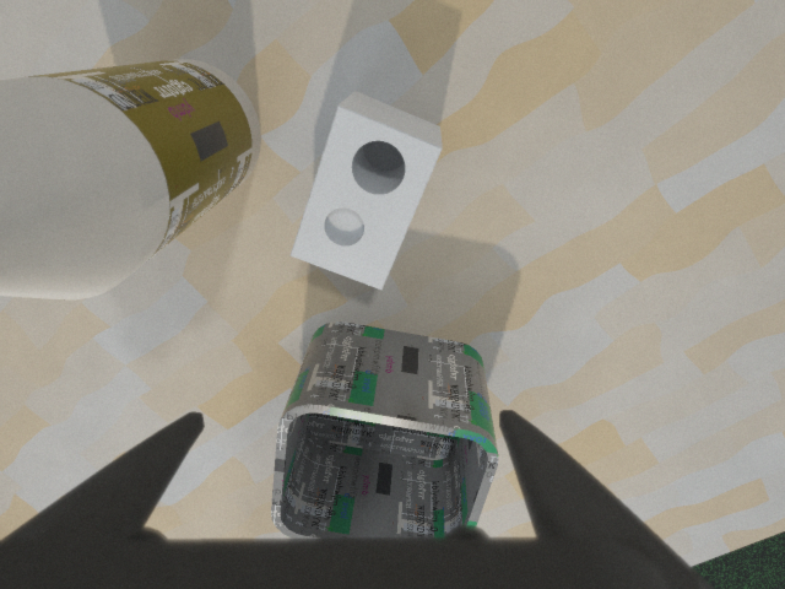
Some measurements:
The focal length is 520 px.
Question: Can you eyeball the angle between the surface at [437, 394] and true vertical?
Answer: About 0°

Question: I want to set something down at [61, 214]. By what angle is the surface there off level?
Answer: About 60°

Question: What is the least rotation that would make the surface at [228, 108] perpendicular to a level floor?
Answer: About 0°

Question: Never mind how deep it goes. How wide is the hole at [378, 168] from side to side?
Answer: About 22mm

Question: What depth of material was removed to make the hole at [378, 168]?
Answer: About 41mm

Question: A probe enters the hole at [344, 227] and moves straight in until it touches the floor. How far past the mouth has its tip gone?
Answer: About 6mm

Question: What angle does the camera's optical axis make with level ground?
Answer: About 63°

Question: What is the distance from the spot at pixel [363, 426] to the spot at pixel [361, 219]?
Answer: About 160mm

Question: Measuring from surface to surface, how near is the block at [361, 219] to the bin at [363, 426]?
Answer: About 51mm

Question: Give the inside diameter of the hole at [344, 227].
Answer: About 17mm

